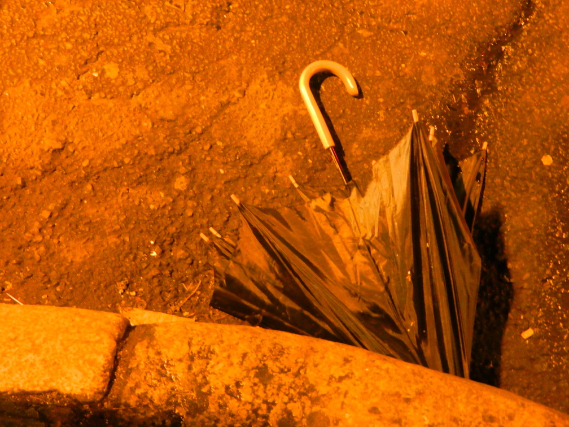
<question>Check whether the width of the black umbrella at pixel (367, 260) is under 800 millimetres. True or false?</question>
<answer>True.</answer>
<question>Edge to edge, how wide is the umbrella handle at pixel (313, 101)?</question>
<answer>93 millimetres.</answer>
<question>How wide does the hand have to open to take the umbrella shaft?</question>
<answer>10 millimetres.</answer>
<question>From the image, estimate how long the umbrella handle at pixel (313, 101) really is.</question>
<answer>141 millimetres.</answer>
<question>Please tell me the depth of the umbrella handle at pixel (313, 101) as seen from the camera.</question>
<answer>1069 millimetres.</answer>
